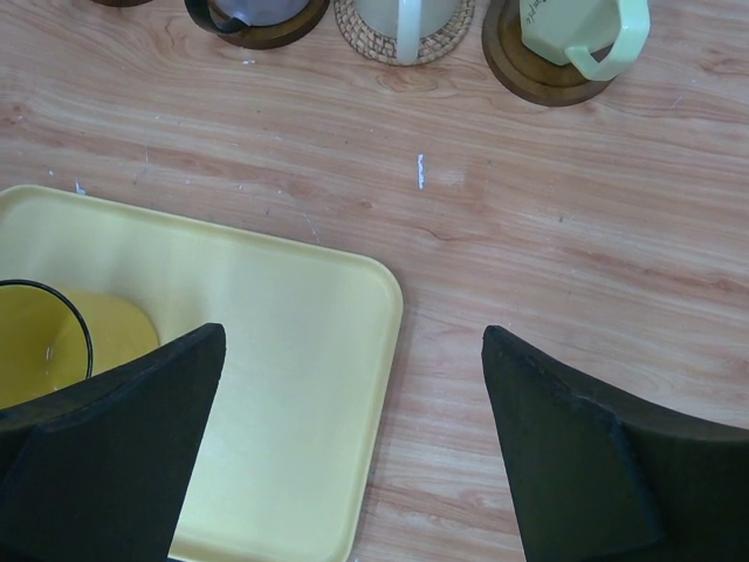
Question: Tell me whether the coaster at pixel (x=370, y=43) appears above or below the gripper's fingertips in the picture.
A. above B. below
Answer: A

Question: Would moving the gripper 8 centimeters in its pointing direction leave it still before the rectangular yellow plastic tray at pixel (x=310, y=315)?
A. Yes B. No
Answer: A

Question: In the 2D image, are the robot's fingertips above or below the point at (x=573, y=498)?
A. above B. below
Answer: A

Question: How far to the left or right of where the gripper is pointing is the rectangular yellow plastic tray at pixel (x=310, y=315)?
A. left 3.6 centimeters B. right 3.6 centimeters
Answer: A

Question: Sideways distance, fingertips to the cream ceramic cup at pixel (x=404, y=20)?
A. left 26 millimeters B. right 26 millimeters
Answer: B

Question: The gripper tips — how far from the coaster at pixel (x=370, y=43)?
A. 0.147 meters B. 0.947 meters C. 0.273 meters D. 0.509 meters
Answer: C

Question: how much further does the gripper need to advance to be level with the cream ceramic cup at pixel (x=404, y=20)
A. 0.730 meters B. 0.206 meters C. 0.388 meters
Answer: B

